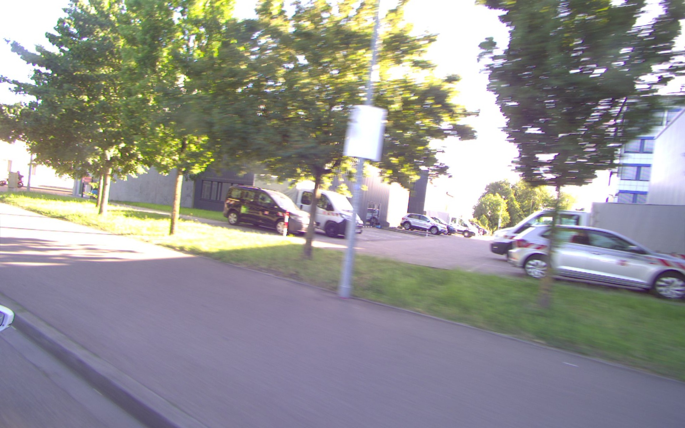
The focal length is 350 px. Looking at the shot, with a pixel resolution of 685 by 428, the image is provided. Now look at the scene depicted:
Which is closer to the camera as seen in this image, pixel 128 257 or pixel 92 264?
pixel 92 264

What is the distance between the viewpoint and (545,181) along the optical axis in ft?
17.9

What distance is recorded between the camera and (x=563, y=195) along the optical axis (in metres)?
5.56

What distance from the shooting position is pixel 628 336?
484 centimetres

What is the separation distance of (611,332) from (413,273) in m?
3.69

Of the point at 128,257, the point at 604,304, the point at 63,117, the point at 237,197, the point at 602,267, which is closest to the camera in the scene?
the point at 604,304

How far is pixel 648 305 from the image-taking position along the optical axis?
630 centimetres

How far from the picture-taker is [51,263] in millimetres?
6026

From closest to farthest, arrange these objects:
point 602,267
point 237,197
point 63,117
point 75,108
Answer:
point 602,267 < point 75,108 < point 63,117 < point 237,197

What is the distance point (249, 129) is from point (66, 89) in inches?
316

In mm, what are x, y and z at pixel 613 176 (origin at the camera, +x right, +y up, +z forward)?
(3807, 636, 4966)

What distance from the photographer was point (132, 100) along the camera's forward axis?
9495 mm

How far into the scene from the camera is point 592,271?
8302 mm

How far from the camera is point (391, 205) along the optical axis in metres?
34.8

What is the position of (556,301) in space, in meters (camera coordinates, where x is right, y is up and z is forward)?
(3.84, -1.35, 6.35)

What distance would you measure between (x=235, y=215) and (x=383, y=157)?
1087cm

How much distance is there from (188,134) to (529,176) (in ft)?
20.2

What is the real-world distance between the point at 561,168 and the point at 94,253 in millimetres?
8698

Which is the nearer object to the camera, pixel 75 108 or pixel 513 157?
pixel 513 157

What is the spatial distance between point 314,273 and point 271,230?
9.64 meters

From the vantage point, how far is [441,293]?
20.8ft

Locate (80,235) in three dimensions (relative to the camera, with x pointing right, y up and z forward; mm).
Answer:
(-6943, -300, 9281)

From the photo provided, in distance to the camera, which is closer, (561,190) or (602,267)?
(561,190)
